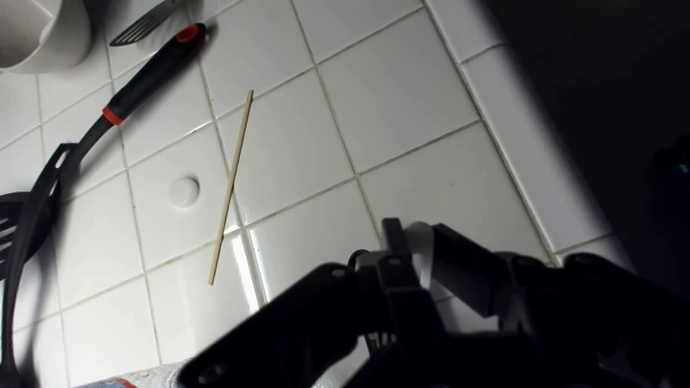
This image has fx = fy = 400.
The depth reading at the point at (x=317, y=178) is 33.1 centimeters.
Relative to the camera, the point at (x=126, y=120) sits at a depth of 42.2 centimeters.
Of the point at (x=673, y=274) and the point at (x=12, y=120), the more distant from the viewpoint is the point at (x=673, y=274).
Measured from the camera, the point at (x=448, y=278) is 14.5 centimeters away.
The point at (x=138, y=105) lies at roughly 40.2 centimeters from the camera.
